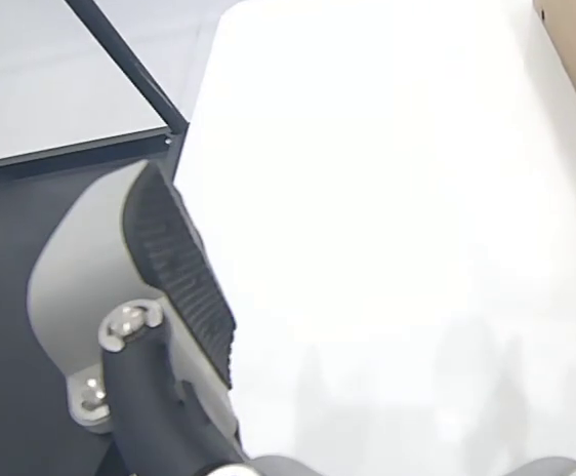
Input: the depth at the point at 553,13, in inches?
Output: about 13 in
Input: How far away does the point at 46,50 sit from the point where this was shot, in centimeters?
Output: about 183 cm
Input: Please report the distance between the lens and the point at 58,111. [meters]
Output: about 1.63 m
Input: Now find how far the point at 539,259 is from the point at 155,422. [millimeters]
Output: about 262 mm
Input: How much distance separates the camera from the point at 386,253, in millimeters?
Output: about 320 mm
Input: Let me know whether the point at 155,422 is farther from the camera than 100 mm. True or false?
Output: false
